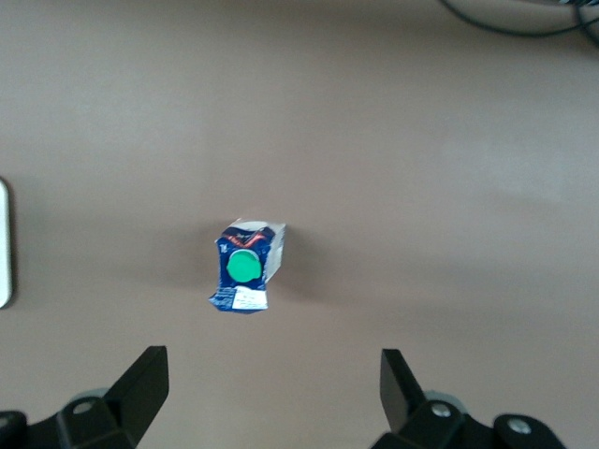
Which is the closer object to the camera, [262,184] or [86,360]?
[262,184]

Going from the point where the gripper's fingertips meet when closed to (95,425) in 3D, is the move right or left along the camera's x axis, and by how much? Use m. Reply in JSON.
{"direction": "left", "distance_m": 0.046}

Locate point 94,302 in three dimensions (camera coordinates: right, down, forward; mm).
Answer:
(-335, 124, 582)

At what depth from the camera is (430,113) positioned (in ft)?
1.774

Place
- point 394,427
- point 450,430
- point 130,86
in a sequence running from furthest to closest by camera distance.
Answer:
point 130,86, point 394,427, point 450,430

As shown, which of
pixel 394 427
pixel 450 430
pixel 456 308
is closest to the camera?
pixel 450 430

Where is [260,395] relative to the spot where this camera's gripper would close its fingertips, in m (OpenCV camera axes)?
(-0.058, 0.224, 0.440)

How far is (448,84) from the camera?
535mm

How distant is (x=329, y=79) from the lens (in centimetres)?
53.4

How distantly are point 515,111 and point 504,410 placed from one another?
48.8 centimetres

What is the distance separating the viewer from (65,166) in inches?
21.74

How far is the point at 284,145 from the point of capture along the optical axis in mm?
547

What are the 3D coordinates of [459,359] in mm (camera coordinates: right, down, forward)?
(259, 221, 593)

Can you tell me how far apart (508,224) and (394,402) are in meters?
0.529

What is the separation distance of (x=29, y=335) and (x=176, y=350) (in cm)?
24.3

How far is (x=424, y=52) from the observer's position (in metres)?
0.529

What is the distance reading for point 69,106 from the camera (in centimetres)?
54.0

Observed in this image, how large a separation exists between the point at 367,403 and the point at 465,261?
0.940 feet

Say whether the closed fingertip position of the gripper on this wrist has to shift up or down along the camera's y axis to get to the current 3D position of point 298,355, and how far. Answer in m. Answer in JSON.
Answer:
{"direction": "down", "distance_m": 0.154}

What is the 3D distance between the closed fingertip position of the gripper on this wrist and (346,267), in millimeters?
417

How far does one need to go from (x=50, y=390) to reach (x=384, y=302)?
1.894 feet

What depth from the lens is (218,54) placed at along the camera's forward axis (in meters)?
0.530

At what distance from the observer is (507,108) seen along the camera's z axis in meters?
0.540

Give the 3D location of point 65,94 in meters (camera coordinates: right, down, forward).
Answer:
(-0.355, -0.197, 0.538)

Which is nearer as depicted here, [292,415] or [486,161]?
[486,161]

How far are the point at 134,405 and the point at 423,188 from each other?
513 mm

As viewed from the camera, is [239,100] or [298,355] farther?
[298,355]
